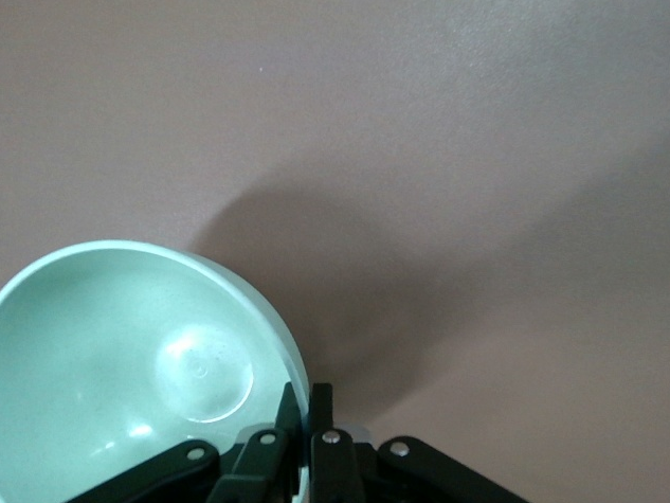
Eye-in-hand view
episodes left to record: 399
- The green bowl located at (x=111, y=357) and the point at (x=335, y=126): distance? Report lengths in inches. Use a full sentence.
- The Euclidean distance from the green bowl located at (x=111, y=357) to the point at (x=335, y=126) measures 5.9 inches.
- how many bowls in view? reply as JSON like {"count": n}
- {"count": 1}
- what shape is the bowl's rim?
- round, cut off by the frame
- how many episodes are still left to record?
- 399 episodes
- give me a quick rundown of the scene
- A pale mint green bowl is at the lower left, with the black gripper fingers at its right edge. The surface behind it is plain greyish brown, with soft shadows cast across it. Nothing else is on the visible part of the surface.
